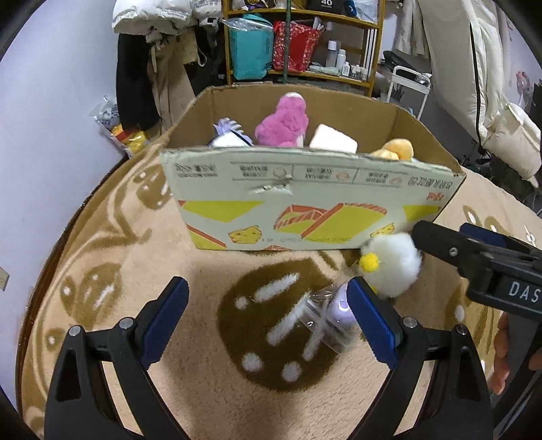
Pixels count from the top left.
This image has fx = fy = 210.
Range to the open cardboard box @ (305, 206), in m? 0.147 m.
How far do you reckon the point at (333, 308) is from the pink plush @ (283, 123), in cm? 17.3 cm.
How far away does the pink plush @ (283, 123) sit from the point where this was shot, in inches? 7.2 in.
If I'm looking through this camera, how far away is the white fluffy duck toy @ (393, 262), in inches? 5.8 in.
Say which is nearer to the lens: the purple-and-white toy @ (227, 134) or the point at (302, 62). The purple-and-white toy @ (227, 134).
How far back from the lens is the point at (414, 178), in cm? 12.3 cm.
